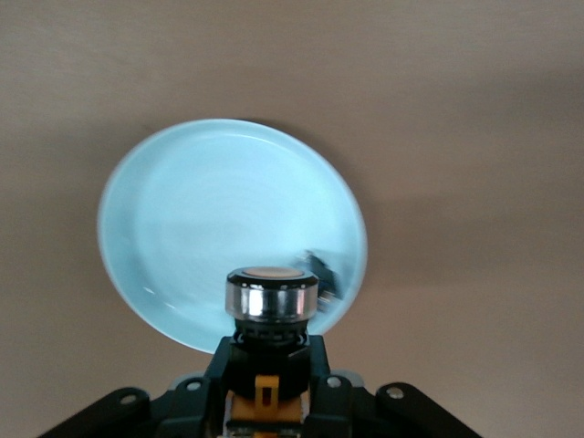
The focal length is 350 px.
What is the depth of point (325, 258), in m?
0.264
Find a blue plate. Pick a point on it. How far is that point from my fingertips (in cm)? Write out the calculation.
Where the fingertips would meet: pixel (272, 356), depth ~ 16.4 cm
Blue plate: pixel (212, 198), depth ~ 25.4 cm
Ahead = object depth - fingertip depth = 25.4 - 16.4 = 9.0 cm
Right of the fingertips ~ -4.9 cm
Down from the fingertips ~ -8.0 cm
Straight-line distance = sqrt(ahead**2 + right**2 + down**2) = sqrt(9.0**2 + (-4.9)**2 + (-8.0)**2) = 13.0 cm
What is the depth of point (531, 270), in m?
0.267
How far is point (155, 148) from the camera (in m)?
0.236
